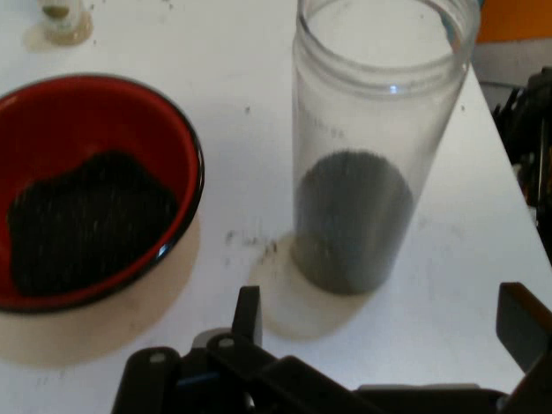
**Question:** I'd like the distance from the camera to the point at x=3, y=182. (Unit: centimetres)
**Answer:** Approximately 33.7 centimetres.

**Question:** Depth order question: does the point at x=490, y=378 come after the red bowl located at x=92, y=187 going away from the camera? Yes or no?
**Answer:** No.

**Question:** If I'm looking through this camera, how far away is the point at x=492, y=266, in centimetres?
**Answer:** Approximately 32.5 centimetres.

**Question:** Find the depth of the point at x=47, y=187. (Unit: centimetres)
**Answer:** Approximately 34.2 centimetres.

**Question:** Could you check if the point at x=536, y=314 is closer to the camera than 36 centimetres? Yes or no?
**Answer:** Yes.

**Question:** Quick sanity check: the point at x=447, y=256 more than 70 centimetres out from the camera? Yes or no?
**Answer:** No.

